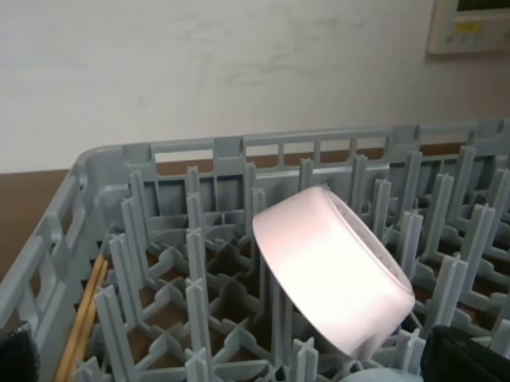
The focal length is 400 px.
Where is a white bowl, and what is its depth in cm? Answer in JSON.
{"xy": [335, 270], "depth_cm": 22.1}
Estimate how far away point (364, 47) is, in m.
0.573
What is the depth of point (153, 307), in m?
0.327
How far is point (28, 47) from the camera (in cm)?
54.2
